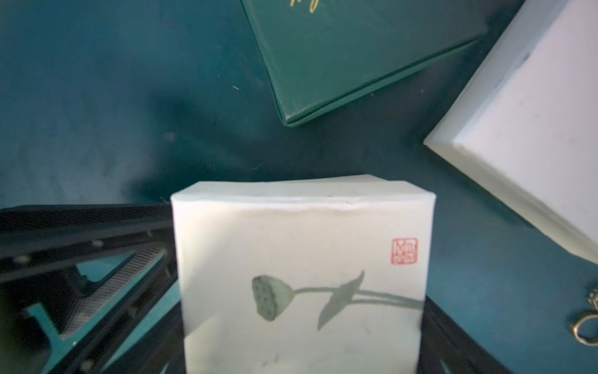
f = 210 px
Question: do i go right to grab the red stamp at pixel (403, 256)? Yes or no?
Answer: yes

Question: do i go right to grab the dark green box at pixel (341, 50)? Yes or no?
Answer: yes

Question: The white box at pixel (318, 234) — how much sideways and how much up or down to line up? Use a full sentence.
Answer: To aim the arm at the white box at pixel (318, 234), jog it 0.3 inches to the right and 1.6 inches up.

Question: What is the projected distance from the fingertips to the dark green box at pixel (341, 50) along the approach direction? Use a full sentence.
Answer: The remaining forward travel before the fingers are even with the dark green box at pixel (341, 50) is 1.3 inches.

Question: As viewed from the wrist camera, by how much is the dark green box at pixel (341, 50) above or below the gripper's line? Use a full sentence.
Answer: Relative to where the jaws point in the wrist view, the dark green box at pixel (341, 50) is 3.7 inches up.

